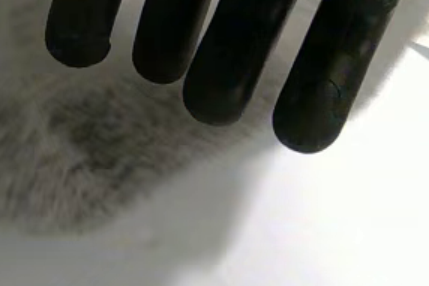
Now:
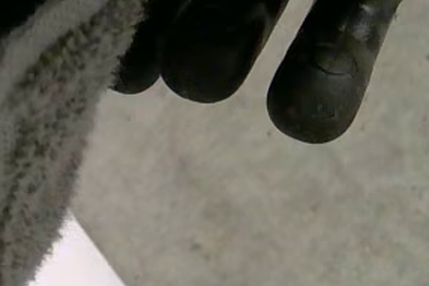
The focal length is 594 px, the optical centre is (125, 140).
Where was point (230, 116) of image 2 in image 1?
out of view
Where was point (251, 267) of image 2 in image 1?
out of view
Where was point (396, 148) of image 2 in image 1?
out of view
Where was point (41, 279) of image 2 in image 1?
out of view
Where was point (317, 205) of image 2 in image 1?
out of view
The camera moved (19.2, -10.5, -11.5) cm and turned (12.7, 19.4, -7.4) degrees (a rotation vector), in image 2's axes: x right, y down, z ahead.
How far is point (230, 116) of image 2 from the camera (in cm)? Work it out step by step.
Match in image 1: out of view, so can't triangulate
Estimated depth ~ 69.3 cm
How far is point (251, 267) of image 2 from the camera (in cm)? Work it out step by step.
Match in image 1: out of view, so can't triangulate
Estimated depth ~ 70.3 cm
